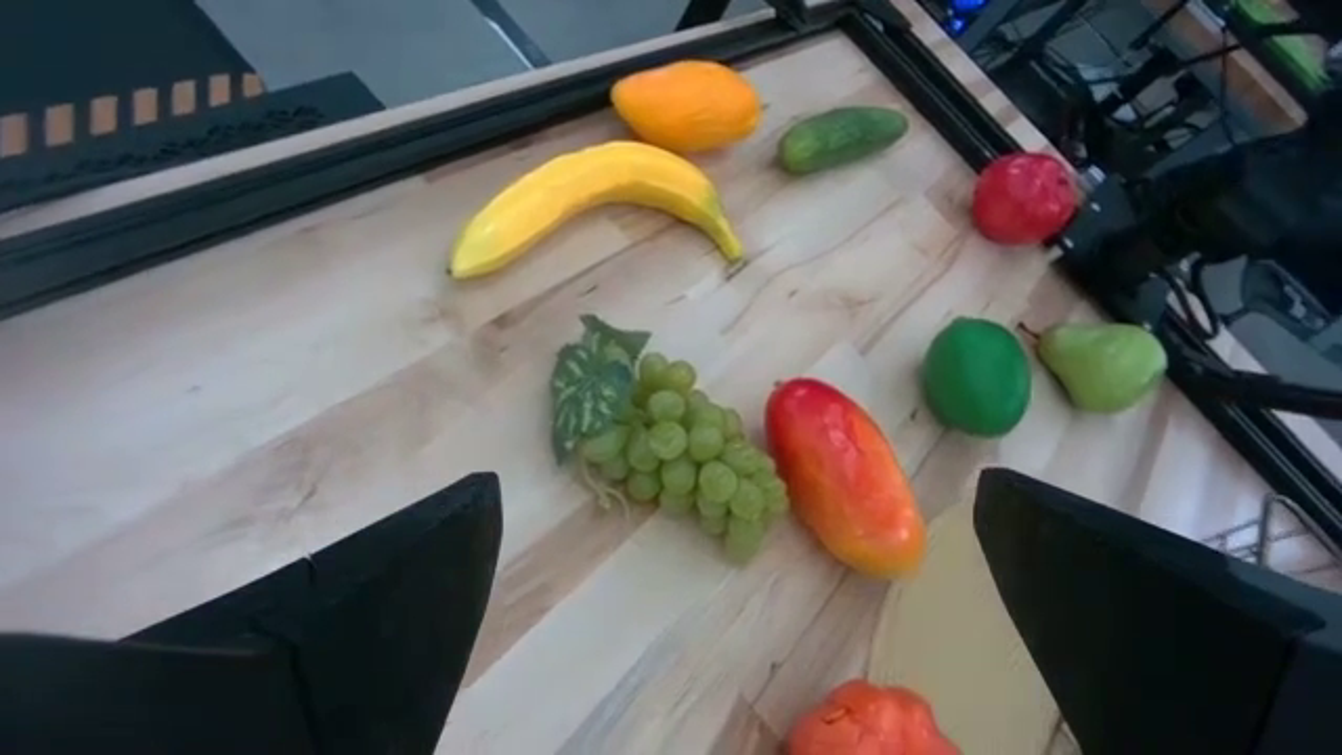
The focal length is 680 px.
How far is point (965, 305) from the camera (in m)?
0.563
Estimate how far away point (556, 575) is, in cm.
31.2
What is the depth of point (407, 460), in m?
0.307
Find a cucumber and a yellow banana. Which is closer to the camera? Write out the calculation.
Cucumber: at (841, 135), depth ~ 53.5 cm
Yellow banana: at (617, 170), depth ~ 40.5 cm
Comparison: 40.5 < 53.5
Closer to the camera: yellow banana
